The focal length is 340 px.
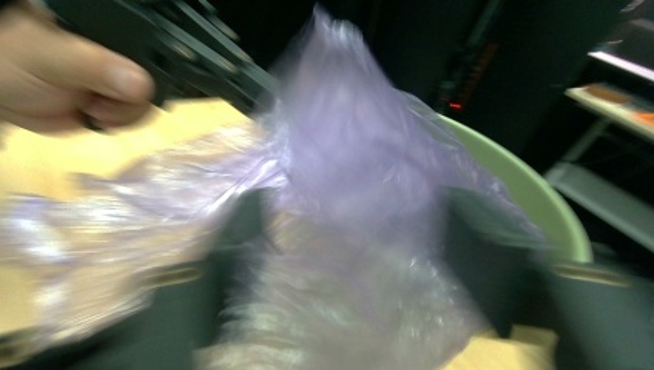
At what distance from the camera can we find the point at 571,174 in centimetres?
170.5

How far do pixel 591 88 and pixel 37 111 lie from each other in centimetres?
169.7

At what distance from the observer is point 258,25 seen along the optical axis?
1.440 m

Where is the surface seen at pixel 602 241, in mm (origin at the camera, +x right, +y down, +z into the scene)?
(1514, 301, 1815)

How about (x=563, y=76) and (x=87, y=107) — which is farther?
(x=563, y=76)

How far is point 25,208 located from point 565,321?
42.4 cm

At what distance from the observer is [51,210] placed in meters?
0.323

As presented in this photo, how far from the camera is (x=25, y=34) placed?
0.161m

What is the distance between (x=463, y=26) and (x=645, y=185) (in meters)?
1.179

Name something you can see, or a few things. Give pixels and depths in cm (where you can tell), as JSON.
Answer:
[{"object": "bag", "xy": [340, 191]}, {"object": "bucket", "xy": [532, 201], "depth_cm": 27.1}]

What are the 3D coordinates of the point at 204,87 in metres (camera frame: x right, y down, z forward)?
(-0.064, -0.053, 0.177)

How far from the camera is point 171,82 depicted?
0.175m

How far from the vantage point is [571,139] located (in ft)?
5.414

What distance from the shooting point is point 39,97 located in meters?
0.178

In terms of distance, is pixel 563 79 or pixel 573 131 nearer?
pixel 563 79

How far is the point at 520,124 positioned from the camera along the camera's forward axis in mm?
1622

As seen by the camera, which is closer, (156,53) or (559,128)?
(156,53)

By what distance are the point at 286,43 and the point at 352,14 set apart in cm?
32.8
